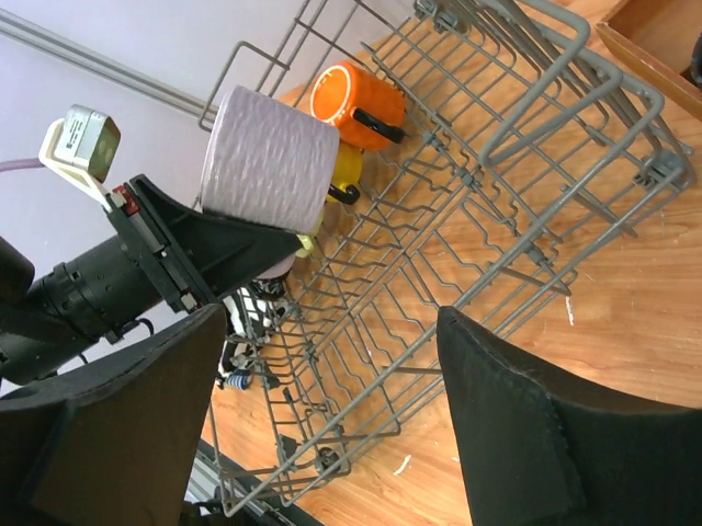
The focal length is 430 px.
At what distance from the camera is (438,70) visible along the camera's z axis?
527mm

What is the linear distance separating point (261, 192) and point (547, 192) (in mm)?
279

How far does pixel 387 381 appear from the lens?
20.18 inches

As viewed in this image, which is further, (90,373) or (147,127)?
(147,127)

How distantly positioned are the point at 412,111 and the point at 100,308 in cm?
41.8

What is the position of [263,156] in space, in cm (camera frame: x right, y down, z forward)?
(-5.7, -7.1, 29.0)

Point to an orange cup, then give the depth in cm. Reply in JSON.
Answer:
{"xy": [351, 104], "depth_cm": 47.9}

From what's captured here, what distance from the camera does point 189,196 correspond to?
0.94 metres

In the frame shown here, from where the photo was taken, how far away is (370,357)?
20.98 inches

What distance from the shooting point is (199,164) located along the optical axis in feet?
3.15

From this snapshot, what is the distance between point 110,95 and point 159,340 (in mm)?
921

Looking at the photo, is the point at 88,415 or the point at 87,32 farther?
the point at 87,32

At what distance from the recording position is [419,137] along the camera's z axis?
1.723ft

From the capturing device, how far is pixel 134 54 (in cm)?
80.0

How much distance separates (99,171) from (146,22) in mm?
556

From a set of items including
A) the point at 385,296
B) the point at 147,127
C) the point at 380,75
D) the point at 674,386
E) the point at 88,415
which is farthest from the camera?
the point at 147,127

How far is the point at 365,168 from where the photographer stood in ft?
1.97

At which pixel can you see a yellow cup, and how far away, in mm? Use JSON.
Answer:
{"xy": [344, 175], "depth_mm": 552}

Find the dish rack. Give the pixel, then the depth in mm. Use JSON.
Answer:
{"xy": [494, 219], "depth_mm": 424}

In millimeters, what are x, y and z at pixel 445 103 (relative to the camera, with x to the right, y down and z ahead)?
(117, -188, 509)
